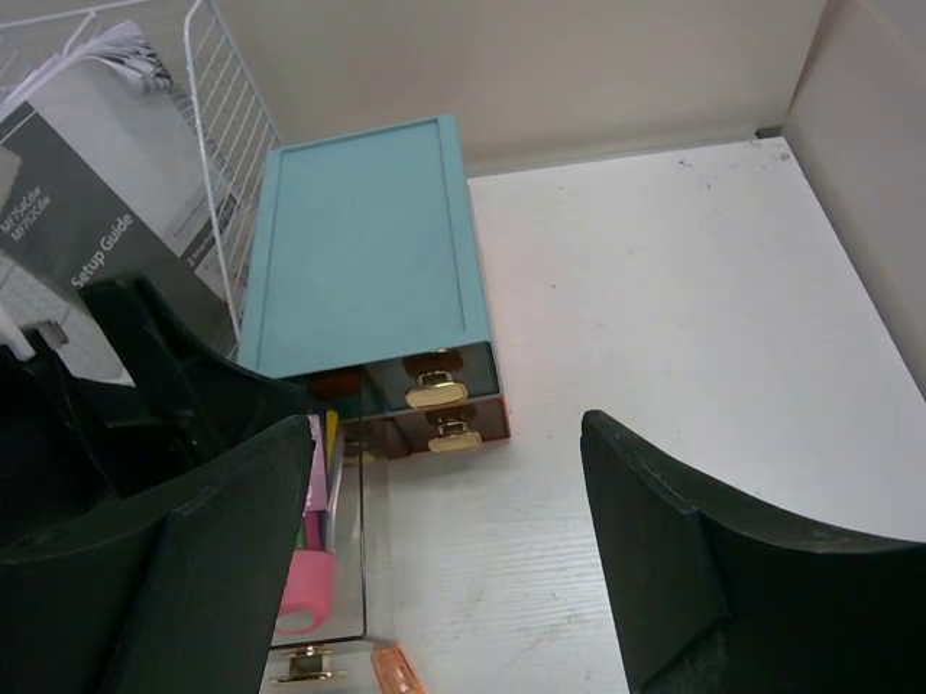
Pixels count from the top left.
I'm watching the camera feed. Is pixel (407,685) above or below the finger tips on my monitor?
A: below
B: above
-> A
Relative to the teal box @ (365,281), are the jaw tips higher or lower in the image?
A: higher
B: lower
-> B
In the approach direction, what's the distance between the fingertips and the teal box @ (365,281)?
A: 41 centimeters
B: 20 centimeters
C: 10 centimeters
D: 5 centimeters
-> B
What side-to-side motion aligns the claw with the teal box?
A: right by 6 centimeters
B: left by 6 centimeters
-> B
